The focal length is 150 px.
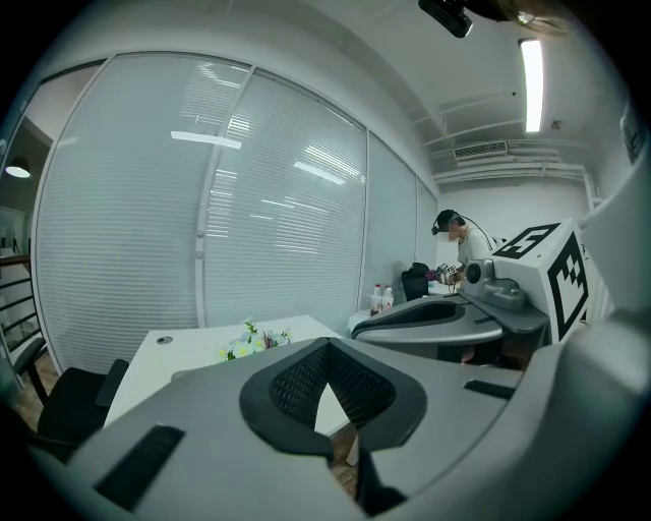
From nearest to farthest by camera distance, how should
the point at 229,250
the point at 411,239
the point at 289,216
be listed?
the point at 229,250, the point at 289,216, the point at 411,239

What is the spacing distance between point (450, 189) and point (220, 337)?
3847 mm

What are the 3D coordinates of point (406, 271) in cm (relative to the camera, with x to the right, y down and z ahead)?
(95.0, 10.4, 168.5)

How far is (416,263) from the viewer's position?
1.676 m

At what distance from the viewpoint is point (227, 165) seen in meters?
0.634

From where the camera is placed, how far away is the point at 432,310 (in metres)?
0.121

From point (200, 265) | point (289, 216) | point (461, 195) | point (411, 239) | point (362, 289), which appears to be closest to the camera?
point (200, 265)

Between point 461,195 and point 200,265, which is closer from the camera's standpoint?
point 200,265

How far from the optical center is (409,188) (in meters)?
1.715

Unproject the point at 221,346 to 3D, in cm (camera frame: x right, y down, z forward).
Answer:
(-38.8, 31.4, 46.6)

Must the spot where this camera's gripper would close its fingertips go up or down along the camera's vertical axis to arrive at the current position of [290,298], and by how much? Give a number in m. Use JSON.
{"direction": "down", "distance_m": 0.170}

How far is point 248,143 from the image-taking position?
2.213 ft

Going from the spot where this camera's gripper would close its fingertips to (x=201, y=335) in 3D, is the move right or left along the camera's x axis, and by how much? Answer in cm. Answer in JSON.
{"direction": "left", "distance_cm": 52.3}

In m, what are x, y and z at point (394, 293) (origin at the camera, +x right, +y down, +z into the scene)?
(0.768, 0.350, 1.622)

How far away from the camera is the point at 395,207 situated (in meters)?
1.516

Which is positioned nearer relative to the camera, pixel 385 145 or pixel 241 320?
pixel 241 320

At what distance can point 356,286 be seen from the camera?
124.8 centimetres

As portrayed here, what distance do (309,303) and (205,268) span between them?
0.648 meters

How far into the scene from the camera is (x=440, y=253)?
7.980 ft

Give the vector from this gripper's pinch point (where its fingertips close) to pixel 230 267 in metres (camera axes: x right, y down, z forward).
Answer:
(-0.493, -0.029, 0.601)

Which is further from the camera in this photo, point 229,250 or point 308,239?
point 308,239

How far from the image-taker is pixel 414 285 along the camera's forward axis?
1642 mm

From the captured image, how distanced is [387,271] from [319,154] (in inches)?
47.45

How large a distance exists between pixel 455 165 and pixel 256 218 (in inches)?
131.46

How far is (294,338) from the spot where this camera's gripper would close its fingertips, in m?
0.584

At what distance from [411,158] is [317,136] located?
160.0cm

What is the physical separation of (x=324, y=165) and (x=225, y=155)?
0.638 metres
